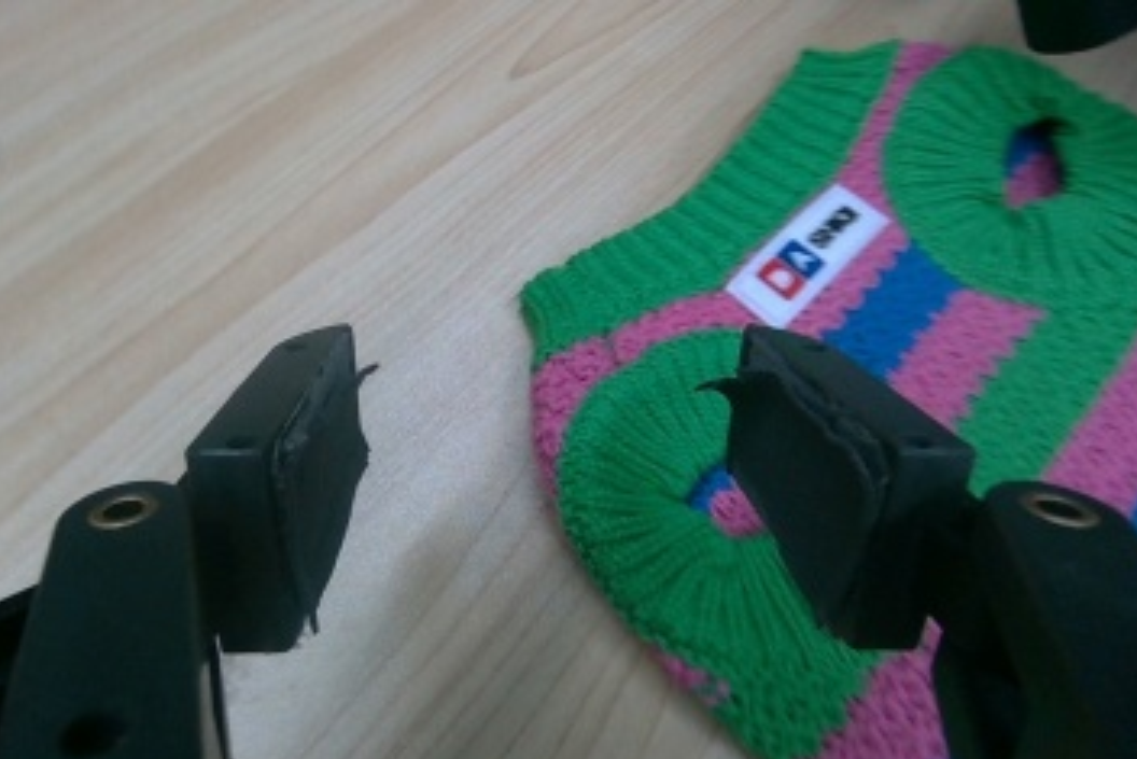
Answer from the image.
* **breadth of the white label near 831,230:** 1.5 cm
